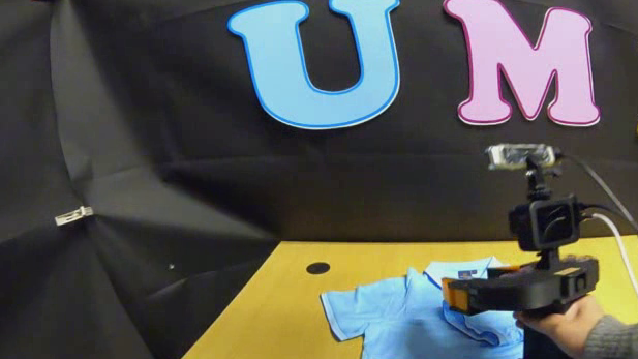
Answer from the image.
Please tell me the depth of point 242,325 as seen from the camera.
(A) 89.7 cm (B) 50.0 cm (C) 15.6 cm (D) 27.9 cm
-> (B)
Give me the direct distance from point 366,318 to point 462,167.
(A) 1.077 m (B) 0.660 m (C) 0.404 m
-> (C)
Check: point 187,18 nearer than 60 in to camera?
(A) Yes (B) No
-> (A)
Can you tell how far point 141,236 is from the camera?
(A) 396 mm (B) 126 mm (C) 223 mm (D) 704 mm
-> (D)
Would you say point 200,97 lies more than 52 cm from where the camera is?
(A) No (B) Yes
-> (B)
